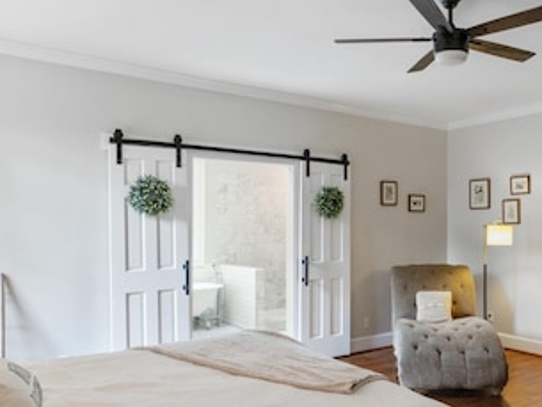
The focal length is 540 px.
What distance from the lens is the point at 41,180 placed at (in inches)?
172

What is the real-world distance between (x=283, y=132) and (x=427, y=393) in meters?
2.76

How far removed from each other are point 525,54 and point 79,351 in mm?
3771

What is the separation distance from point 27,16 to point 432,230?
14.2 feet

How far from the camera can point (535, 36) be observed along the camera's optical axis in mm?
3334

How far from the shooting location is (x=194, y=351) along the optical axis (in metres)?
2.75

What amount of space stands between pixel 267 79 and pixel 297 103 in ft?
2.16

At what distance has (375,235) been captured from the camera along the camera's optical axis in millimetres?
5755

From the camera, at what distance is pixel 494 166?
18.4ft

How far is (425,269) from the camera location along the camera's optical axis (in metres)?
5.03

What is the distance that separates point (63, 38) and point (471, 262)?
4.44 meters

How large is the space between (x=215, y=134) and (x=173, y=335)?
5.82 feet

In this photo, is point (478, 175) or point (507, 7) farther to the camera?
point (478, 175)

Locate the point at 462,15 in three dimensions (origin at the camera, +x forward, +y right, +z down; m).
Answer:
(3.11, 1.15, -1.13)

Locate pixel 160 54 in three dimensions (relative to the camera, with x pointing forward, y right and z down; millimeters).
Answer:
(4323, -764, -1093)

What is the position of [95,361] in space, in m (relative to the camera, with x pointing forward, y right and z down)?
(2.68, -0.79, 0.74)

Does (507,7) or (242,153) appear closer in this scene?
(507,7)

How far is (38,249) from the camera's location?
14.2 feet

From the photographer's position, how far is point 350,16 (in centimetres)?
330

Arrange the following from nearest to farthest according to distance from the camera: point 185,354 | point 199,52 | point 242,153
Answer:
point 185,354 → point 199,52 → point 242,153

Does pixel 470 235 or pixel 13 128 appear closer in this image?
pixel 13 128

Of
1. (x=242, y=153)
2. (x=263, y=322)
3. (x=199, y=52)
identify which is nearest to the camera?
(x=199, y=52)

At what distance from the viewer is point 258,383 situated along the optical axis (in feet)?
7.15
